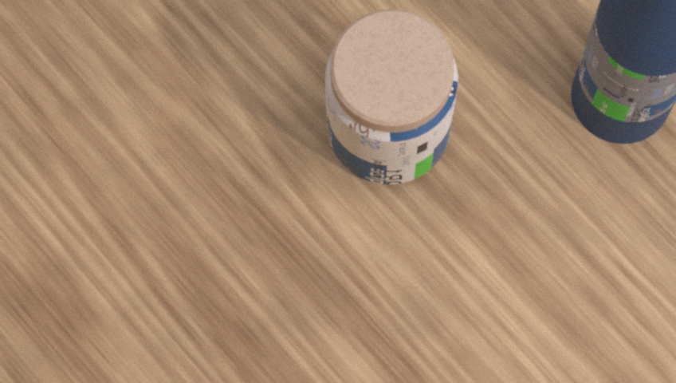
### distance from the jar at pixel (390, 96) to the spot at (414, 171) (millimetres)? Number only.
88

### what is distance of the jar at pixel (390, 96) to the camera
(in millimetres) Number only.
961

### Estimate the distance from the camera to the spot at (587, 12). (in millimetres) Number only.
1088

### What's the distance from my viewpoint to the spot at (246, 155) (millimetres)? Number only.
1063

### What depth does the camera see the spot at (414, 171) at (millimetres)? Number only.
1038

